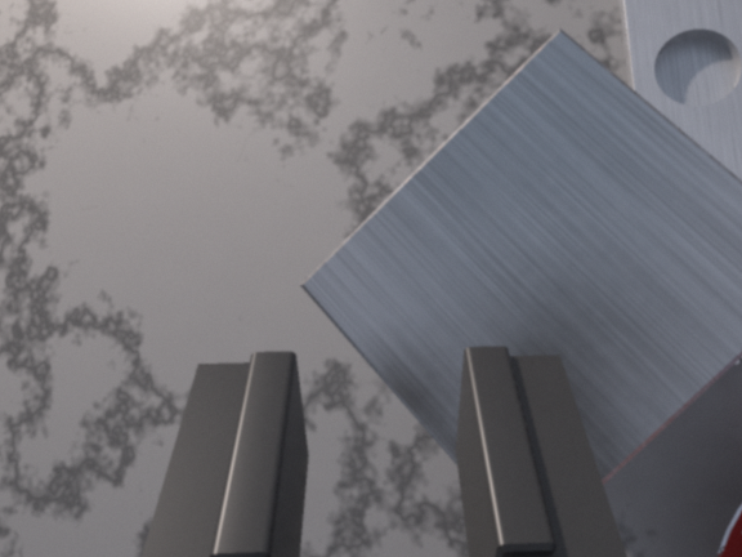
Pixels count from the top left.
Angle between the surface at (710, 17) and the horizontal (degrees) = 0
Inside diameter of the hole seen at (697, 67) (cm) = 3.6
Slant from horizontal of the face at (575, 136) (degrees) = 0
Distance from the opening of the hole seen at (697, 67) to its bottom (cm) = 0.9
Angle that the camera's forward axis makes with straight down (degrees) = 17
